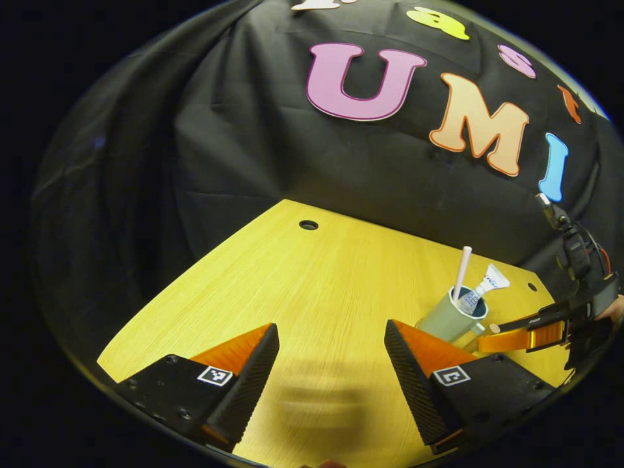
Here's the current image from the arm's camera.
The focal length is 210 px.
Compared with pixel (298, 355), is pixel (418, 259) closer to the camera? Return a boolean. false
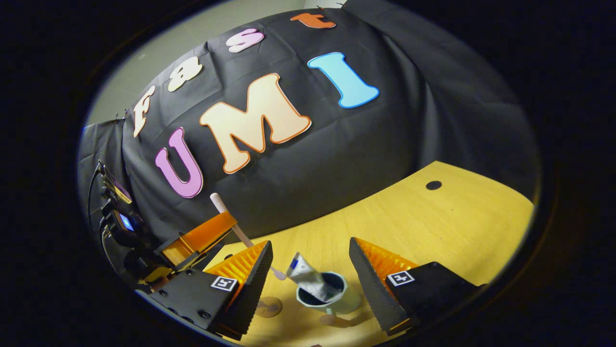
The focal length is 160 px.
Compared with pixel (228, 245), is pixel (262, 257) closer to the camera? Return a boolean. true
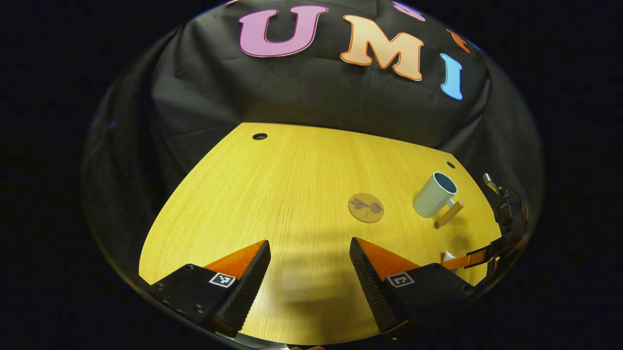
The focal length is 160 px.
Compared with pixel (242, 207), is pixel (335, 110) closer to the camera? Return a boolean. false
